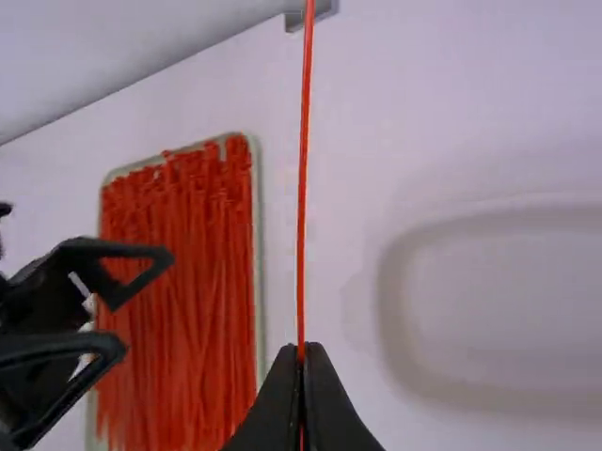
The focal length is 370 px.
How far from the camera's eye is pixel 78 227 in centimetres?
53.7

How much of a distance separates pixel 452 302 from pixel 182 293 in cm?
27.5

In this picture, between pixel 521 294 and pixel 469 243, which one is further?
pixel 469 243

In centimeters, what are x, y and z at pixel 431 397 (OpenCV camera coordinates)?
(10.0, 13.0, 28.4)

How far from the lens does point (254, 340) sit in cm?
35.9

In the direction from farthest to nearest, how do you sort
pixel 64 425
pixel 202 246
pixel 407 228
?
pixel 64 425 → pixel 202 246 → pixel 407 228

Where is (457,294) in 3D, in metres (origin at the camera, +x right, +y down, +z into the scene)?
(0.121, 0.050, 0.286)

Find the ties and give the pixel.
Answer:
(188, 310)

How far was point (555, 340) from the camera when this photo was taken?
25.2 centimetres

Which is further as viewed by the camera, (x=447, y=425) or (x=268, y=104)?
(x=268, y=104)

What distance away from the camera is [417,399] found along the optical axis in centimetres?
28.8

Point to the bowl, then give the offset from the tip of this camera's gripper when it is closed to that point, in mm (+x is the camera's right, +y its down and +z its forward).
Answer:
[499,301], offset (145, 18, 177)

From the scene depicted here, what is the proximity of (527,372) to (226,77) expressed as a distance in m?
0.423

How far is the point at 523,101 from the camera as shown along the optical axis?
0.936 feet

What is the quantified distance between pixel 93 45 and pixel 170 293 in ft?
1.145

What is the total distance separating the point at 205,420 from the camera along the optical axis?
1.213 feet

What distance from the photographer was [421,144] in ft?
1.043

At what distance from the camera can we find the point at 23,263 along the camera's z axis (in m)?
0.593

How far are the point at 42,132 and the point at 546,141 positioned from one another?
73.5 centimetres

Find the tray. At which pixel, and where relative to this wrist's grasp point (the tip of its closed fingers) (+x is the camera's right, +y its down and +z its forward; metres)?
(252, 150), offset (-0.054, -0.119, 0.299)
